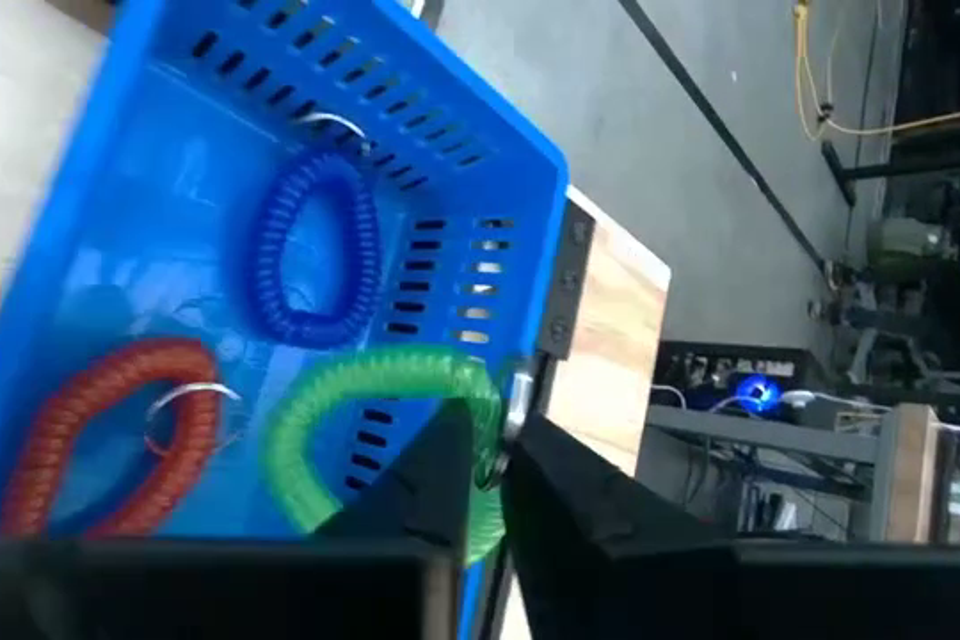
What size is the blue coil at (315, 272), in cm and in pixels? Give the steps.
True size ≈ 5.5 cm
Endpoints: (315, 152), (315, 347)
Size in the image = 347 − 152 = 195 px
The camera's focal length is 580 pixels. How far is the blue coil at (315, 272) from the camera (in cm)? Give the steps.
Depth = focal length × true size / size in the image = 580 × 5.5 / 195 = 16.4 cm
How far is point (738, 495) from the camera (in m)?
1.887
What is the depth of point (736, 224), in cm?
256.1
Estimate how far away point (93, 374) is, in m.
0.127
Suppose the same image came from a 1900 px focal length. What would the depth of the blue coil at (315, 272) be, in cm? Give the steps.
Depth = focal length × true size / size in the image = 1900 × 5.5 / 195 = 53.6 cm
